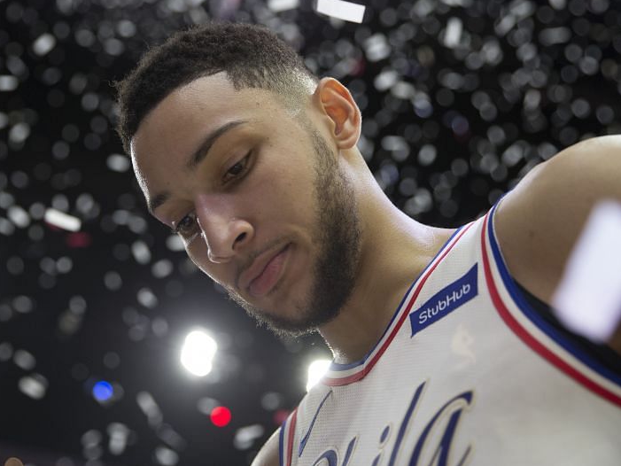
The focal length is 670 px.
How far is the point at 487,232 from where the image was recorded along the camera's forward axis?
749mm

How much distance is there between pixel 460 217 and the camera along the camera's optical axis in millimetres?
2934

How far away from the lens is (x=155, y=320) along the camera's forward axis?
350 cm

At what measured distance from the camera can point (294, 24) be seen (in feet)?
8.20

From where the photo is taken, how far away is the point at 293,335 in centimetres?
101

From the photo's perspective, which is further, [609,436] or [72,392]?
[72,392]

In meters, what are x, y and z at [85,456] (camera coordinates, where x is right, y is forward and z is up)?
(-1.25, 3.73, -1.25)

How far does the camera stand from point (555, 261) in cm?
66

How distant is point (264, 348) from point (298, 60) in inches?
98.9

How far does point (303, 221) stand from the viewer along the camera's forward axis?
0.92 meters

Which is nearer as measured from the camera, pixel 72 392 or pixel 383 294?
pixel 383 294

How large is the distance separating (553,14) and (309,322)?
6.03ft

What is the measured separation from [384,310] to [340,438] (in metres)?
0.19

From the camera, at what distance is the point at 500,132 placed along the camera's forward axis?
109 inches

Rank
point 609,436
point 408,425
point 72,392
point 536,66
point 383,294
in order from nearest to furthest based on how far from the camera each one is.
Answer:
point 609,436
point 408,425
point 383,294
point 536,66
point 72,392

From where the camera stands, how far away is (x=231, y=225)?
906mm

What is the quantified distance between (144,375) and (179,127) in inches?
112

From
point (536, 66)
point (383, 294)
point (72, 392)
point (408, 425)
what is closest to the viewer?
point (408, 425)

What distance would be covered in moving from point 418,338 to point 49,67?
7.88ft

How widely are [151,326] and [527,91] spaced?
2.17 meters

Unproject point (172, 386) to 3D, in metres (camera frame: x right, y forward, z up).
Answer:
(-0.74, 3.58, -0.82)

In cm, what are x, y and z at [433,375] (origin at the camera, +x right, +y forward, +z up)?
(14, 75, -16)

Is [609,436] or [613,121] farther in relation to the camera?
[613,121]
